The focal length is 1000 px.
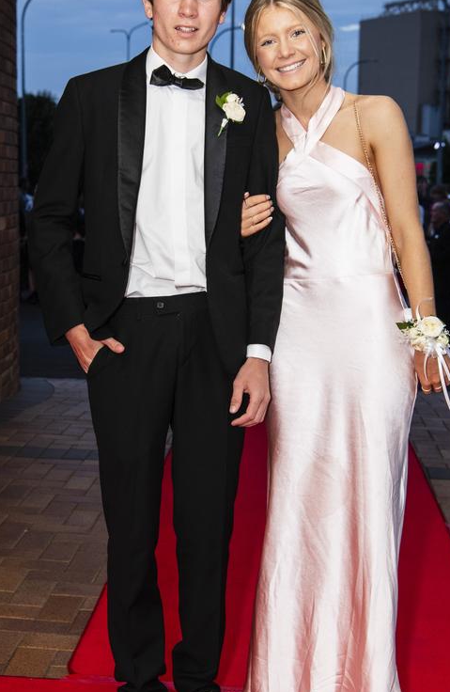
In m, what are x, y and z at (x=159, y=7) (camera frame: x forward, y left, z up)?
(2.64, 0.17, 0.88)

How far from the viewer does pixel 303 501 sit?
289 centimetres

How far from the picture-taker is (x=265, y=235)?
276cm

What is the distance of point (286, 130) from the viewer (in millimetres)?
2941

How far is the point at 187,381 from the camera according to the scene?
2705 mm

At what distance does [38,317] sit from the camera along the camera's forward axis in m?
14.1

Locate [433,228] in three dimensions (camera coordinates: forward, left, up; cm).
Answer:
(1193, -248, 140)

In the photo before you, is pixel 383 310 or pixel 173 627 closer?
pixel 383 310

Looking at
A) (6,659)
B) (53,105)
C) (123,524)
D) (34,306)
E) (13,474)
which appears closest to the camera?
(123,524)

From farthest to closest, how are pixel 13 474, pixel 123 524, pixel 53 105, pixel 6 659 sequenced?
1. pixel 53 105
2. pixel 13 474
3. pixel 6 659
4. pixel 123 524

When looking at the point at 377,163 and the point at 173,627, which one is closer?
the point at 377,163

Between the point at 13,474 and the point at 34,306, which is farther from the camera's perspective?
the point at 34,306

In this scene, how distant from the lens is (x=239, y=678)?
10.6 ft

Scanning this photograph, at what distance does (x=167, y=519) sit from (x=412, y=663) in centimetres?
174

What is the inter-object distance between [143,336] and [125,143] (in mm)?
502

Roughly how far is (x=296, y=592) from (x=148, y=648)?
46 centimetres

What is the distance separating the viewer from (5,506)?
5.14m

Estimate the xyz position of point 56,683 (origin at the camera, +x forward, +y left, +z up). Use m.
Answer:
(3.21, 0.55, -1.09)

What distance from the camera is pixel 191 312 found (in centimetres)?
267

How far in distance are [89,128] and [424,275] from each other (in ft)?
3.39

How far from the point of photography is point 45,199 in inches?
105

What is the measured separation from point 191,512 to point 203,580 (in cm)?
20

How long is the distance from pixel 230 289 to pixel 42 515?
268cm
